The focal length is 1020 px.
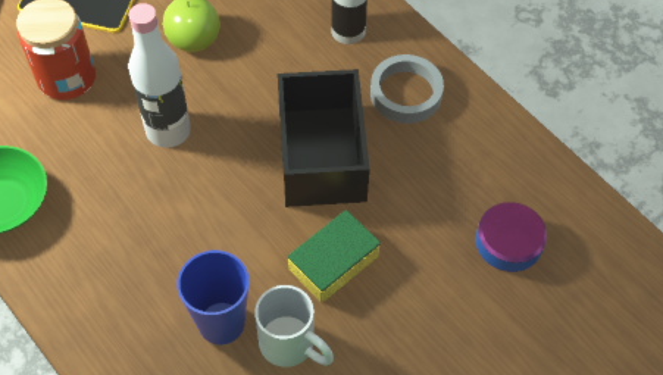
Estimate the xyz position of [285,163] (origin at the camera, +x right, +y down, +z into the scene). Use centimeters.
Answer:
(-5.5, -2.8, 124.3)

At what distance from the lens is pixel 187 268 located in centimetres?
113.6

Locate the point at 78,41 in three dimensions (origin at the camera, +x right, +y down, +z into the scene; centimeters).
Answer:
(-32.3, -18.6, 131.3)

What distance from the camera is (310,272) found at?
1214 mm

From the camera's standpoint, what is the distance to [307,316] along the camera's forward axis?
3.883ft

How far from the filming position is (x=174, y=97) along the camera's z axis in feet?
4.162

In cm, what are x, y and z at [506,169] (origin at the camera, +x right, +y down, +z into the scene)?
(23.1, -2.3, 133.6)

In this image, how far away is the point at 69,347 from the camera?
120.1cm

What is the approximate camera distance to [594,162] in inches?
90.66

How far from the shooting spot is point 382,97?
1.364 metres

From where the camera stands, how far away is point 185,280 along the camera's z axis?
44.99 inches

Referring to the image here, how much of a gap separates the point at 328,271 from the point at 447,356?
0.571ft

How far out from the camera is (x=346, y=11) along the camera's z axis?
138.2cm
